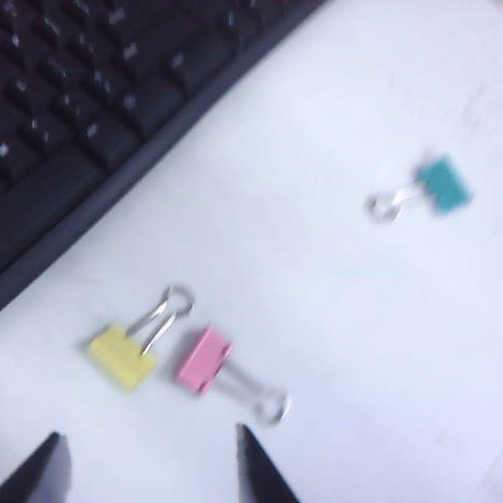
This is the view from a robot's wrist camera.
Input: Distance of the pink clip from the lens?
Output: approximately 196 millimetres
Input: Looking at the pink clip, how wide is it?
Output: approximately 15 millimetres
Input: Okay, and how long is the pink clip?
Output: approximately 28 millimetres
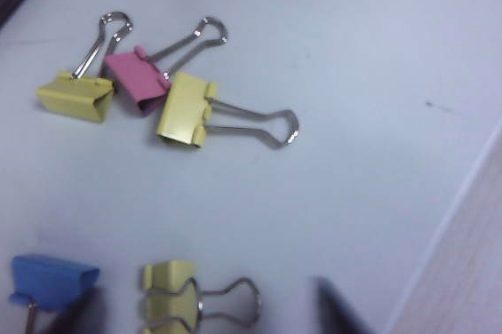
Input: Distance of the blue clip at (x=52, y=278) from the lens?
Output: approximately 130 millimetres
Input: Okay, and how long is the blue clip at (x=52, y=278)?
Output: approximately 24 millimetres
